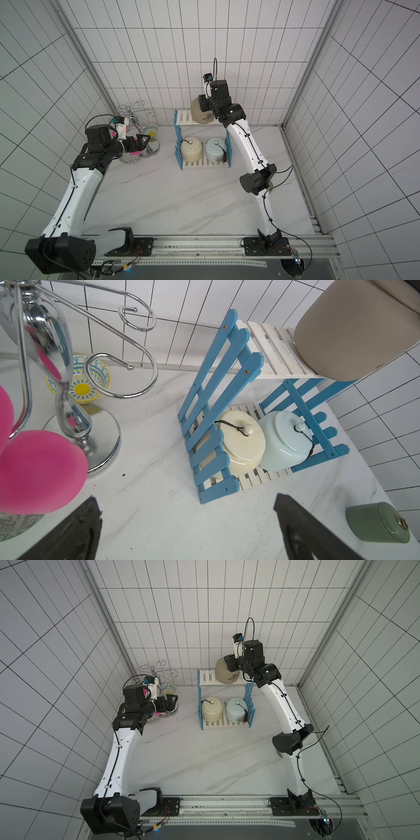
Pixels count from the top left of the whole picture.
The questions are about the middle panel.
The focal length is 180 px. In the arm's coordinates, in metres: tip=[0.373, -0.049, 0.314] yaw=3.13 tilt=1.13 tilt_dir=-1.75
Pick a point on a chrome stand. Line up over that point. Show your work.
Chrome stand: at (37, 325)
Spot straight below the gripper: (131, 529)
Error right in the image ~ -0.124 m
Error up in the image ~ 0.125 m
Image right, in the arm's axes = (cos(yaw), sin(yaw)) = (cos(3.13), sin(3.13)) = (-1.000, 0.012)
Image up, in the arm's axes = (-sin(yaw), cos(yaw)) = (-0.012, -1.000)
Move = error right * image right + error up * image up = -0.124 * (-1.000, 0.012) + 0.125 * (-0.012, -1.000) = (0.122, -0.126) m
Target = tip + move = (0.373, -0.049) + (0.122, -0.126) = (0.495, -0.175) m
Length of the move = sqrt(0.122**2 + (-0.126)**2) = 0.175 m
Lined up to begin with (within 0.02 m)? 0.175 >= 0.02, so no
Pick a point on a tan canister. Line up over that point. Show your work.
Tan canister: at (355, 325)
Spot straight below the gripper: (131, 529)
Error right in the image ~ 0.188 m
Error up in the image ~ 0.169 m
Image right, in the arm's axes = (cos(yaw), sin(yaw)) = (cos(3.13), sin(3.13)) = (-1.000, 0.012)
Image up, in the arm's axes = (-sin(yaw), cos(yaw)) = (-0.012, -1.000)
Move = error right * image right + error up * image up = 0.188 * (-1.000, 0.012) + 0.169 * (-0.012, -1.000) = (-0.190, -0.167) m
Target = tip + move = (0.373, -0.049) + (-0.190, -0.167) = (0.183, -0.216) m
Length of the move = sqrt((-0.190)**2 + (-0.167)**2) = 0.253 m
Lined up to begin with (within 0.02 m)? 0.253 >= 0.02, so no
